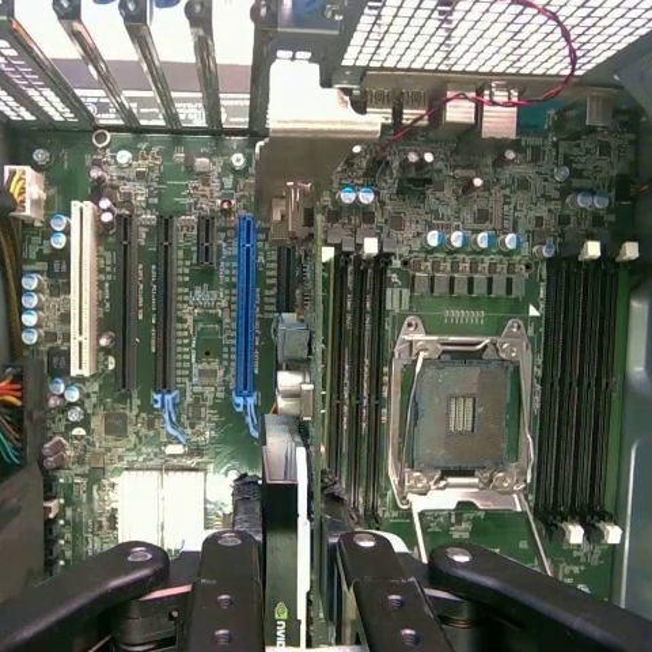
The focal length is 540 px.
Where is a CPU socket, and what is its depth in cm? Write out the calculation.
Location: (461, 387)
Opposite edges: (389, 411), (529, 411)
Size in pixels = 529 − 389 = 140 px
Real size ≈ 7.6 cm
Depth = focal length × real size / size in pixels = 540 × 7.6 / 140 = 29.3 cm
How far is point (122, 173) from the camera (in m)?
0.273
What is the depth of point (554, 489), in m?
0.287
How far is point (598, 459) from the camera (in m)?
0.285
